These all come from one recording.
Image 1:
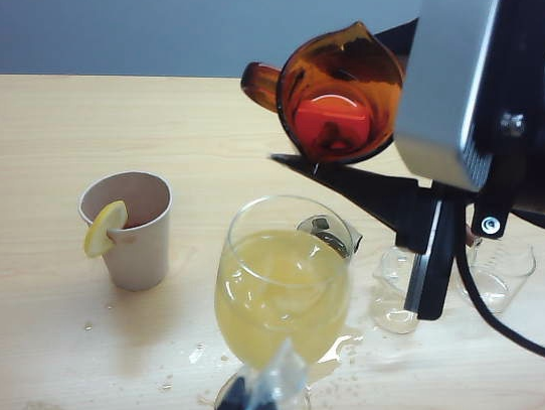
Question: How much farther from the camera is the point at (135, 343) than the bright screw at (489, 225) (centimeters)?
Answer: 20.2cm.

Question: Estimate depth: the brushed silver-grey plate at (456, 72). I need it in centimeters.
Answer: 11.9cm.

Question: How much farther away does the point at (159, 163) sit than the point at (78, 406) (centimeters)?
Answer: 23.0cm.

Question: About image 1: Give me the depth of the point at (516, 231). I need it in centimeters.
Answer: 54.9cm.

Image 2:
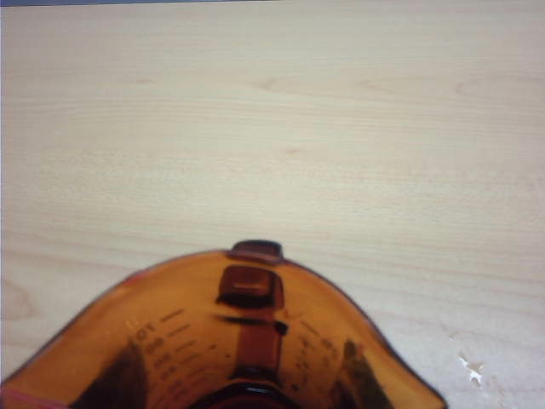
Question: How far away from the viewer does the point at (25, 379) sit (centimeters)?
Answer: 6.5cm.

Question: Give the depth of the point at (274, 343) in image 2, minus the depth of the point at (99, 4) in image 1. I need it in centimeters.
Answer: -57.4cm.

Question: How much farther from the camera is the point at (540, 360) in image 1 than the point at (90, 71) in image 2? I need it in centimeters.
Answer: 10.1cm.

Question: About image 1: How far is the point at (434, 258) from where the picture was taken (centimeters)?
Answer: 20.1cm.

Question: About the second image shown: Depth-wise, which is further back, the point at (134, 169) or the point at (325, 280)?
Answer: The point at (134, 169).

